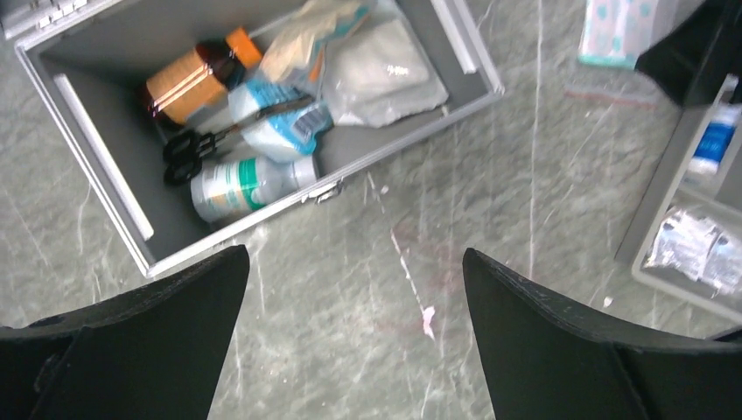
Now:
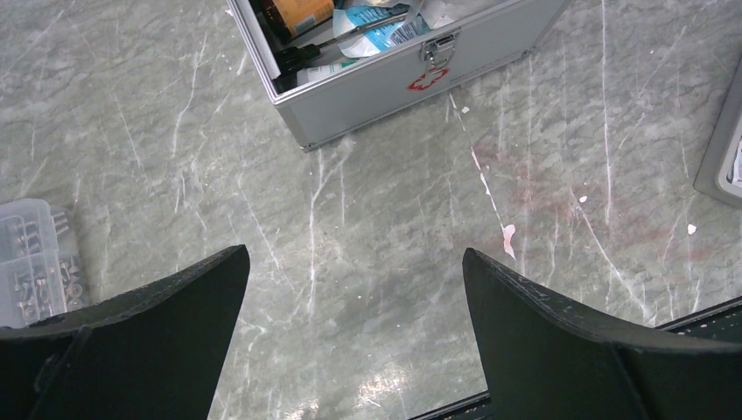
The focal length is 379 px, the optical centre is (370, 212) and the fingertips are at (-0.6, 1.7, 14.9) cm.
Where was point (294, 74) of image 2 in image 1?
[188, 185]
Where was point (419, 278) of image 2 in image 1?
[341, 361]
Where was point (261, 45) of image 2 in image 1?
[124, 202]
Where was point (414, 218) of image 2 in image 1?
[334, 305]
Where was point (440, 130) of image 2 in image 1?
[358, 214]
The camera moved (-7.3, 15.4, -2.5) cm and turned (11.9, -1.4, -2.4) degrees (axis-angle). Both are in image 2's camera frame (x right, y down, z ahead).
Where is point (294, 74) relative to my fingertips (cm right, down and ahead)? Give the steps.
In image 1: (188, 185)
Lens distortion: small
Corrected for the turn = (188, 185) rotated by (-11.9, 1.4, 2.4) degrees = (198, 257)
Parallax in y = 257 − 74 = 183 px
Pixels from centre = 257 − 212 = 45 px
Depth = (focal length × move down − pixels from centre × move ahead) / parallax = (379 × 15.4 − 45 × (-2.5)) / 183 = (5836.6 − (-112.5)) / 183 = 5949.1 / 183 = 32.5 cm
Right of the camera = (x − centre x) × depth / focal length = (294 − 370) × 32.5 / 379 = -6.5 cm
Down from the camera = (y − centre y) × depth / focal length = (74 − 212) × 32.5 / 379 = -11.8 cm
Offset = (right, down, depth) − fingertips = (-6.5, -11.8, 32.5) − (-0.6, 1.7, 14.9) = (-5.9, -13.5, 17.6) cm
Between the fingers? no
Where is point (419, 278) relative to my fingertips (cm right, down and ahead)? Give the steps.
In image 1: (341, 361)
Lens distortion: small
Corrected for the turn = (341, 361) rotated by (-11.9, 1.4, 2.4) degrees = (339, 460)
Parallax in y = 460 − 278 = 182 px
Pixels from centre = 460 − 212 = 248 px
Depth = (focal length × move down − pixels from centre × move ahead) / parallax = (379 × 15.4 − 248 × (-2.5)) / 182 = (5836.6 − (-620)) / 182 = 6456.6 / 182 = 35.5 cm
Right of the camera = (x − centre x) × depth / focal length = (419 − 370) × 35.5 / 379 = 4.6 cm
Down from the camera = (y − centre y) × depth / focal length = (278 − 212) × 35.5 / 379 = 6.2 cm
Offset = (right, down, depth) − fingertips = (4.6, 6.2, 35.5) − (-0.6, 1.7, 14.9) = (5.2, 4.5, 20.6) cm
Between the fingers? no
